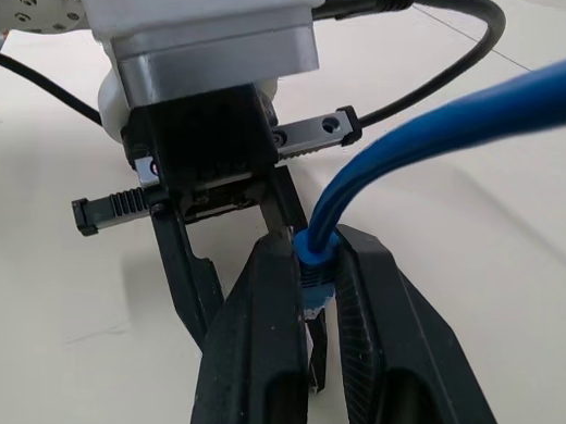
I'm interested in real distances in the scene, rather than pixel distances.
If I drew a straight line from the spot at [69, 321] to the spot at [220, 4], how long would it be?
14.2 cm
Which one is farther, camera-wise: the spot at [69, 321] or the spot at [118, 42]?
the spot at [69, 321]
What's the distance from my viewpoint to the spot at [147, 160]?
12.5 cm
